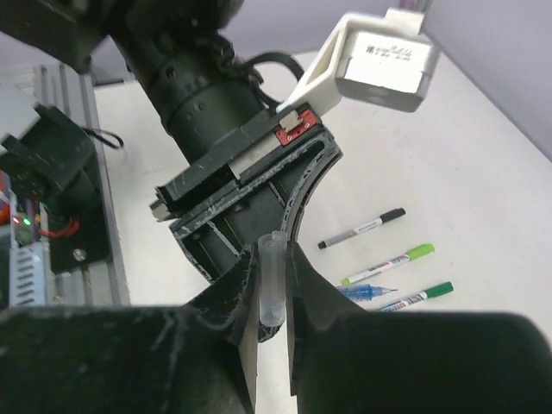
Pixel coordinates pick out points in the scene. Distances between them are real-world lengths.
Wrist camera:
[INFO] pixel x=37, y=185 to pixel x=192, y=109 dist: 262 millimeters.
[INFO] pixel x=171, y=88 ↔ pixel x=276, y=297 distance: 124 millimeters.
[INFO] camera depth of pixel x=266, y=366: 372 millimeters.
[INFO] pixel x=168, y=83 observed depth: 181 millimeters.
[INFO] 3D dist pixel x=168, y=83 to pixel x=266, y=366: 313 millimeters.
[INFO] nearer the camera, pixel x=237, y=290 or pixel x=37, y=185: Pixel x=237, y=290.
